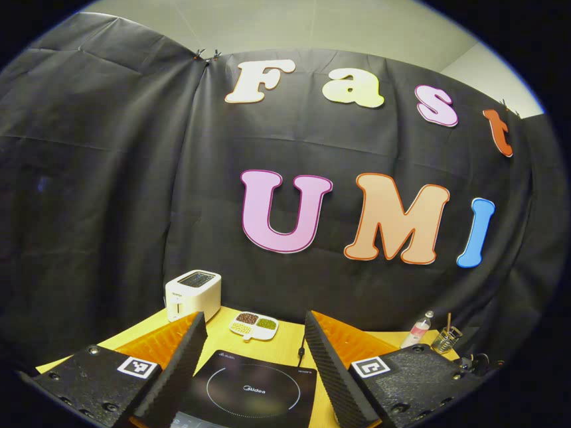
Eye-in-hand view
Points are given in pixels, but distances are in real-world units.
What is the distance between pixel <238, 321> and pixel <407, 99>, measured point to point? 1126 millimeters
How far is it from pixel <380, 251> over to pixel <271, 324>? 464 millimeters
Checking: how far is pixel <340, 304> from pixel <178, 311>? 538 millimeters
